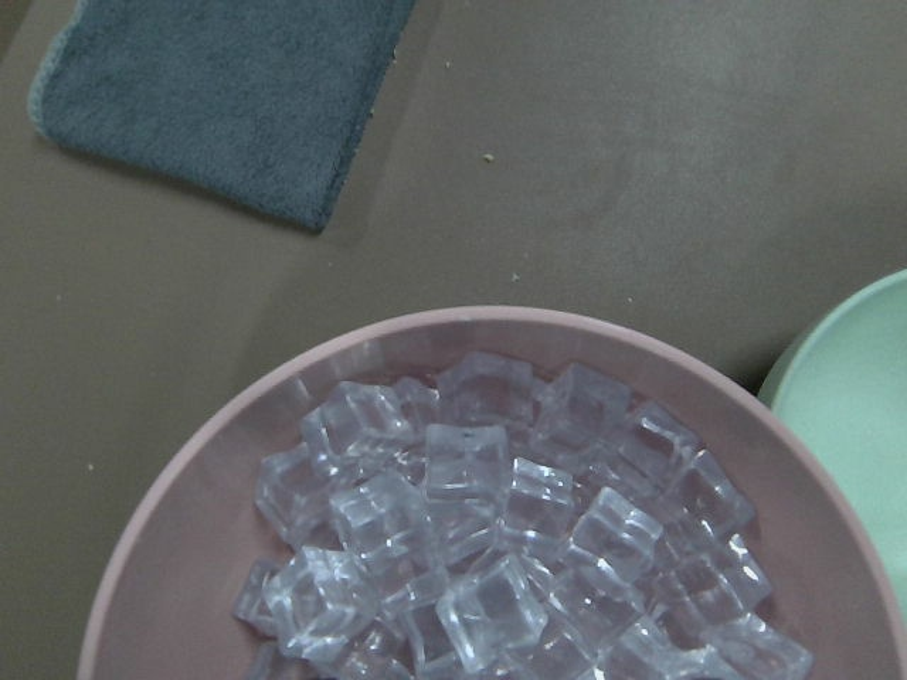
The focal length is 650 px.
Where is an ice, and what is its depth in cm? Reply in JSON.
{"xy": [489, 612], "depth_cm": 19.9}
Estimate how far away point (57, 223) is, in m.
0.264
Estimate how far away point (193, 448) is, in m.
0.165
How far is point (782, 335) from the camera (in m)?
0.258
